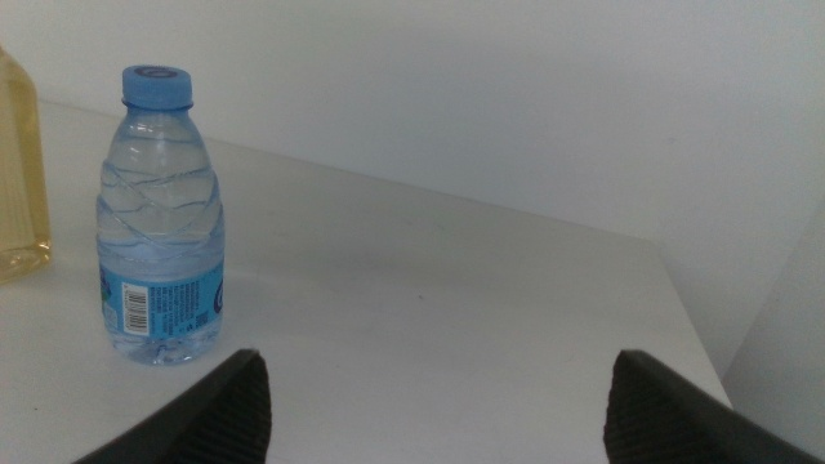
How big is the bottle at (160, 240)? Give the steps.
True span ≈ 16.6 cm
Endpoints: (160, 67), (160, 364)
Span in pixels = 364 − 67 = 297 px
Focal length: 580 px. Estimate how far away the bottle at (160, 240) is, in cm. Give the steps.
Distance from the camera = focal length × true span ÷ span in pixels = 580 × 16.6 ÷ 297 = 32.4 cm
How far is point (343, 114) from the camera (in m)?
0.634
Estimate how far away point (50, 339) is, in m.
0.345
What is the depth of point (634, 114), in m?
0.596
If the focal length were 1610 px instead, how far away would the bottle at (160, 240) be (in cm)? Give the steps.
Distance from the camera = focal length × true span ÷ span in pixels = 1610 × 16.6 ÷ 297 = 90.0 cm
